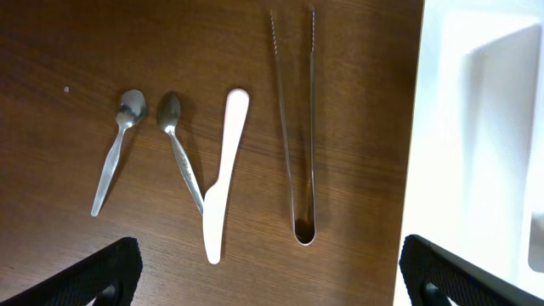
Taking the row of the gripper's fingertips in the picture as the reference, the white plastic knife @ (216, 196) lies above it.
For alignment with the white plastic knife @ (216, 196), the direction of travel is left.
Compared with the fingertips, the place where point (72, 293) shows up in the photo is lower.
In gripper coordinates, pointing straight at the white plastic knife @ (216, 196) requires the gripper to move down.
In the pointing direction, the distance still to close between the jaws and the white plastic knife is 0.159 m.
